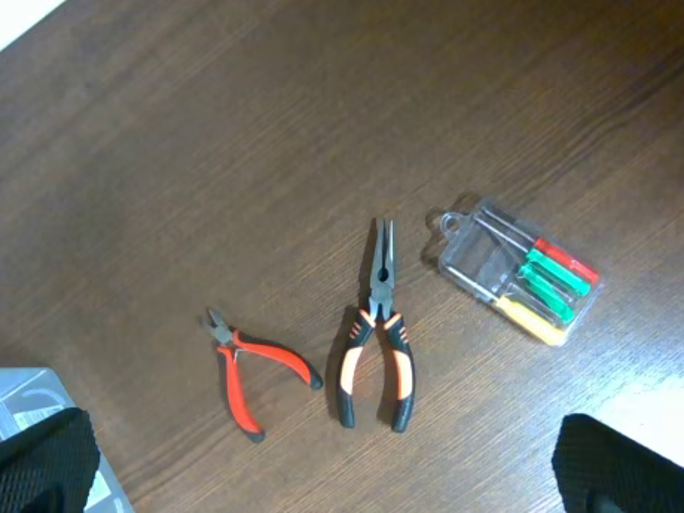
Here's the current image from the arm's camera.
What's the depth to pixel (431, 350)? About 39.0 cm
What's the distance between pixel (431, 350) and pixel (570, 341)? About 10.8 cm
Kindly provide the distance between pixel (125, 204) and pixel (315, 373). About 22.5 cm
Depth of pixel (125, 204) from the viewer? About 42.2 cm
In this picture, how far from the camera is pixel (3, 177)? About 43.3 cm
